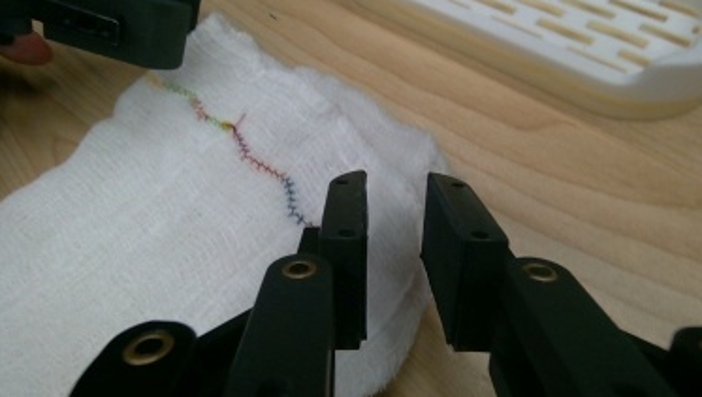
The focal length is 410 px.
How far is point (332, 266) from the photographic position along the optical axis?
7.2cm

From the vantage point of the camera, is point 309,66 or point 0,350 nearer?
point 0,350

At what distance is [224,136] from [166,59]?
3.3 cm

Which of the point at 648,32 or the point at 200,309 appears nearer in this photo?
the point at 200,309

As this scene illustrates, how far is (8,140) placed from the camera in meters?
0.175

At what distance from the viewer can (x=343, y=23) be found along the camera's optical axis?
0.187m

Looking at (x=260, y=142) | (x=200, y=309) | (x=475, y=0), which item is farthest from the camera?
(x=475, y=0)

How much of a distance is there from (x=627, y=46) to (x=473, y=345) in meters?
0.131

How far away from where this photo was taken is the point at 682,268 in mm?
113

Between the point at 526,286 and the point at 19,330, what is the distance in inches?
5.83

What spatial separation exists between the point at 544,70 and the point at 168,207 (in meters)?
0.140

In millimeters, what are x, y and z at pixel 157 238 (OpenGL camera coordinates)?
(-63, -13, -135)

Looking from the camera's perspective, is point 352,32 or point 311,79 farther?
point 352,32

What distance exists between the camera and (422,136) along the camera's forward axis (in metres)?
0.125

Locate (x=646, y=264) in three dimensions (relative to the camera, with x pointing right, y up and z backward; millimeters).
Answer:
(85, -19, -115)

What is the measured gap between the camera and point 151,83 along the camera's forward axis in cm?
16.7

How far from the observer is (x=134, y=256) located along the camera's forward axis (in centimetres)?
13.7

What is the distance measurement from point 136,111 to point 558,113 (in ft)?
0.528

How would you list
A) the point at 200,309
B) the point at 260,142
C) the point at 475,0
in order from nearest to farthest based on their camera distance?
the point at 200,309 < the point at 260,142 < the point at 475,0

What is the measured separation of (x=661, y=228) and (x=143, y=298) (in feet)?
0.515

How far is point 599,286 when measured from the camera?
0.113 m

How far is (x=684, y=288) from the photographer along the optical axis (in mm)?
110

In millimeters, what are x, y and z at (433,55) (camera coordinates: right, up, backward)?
(35, 60, -169)
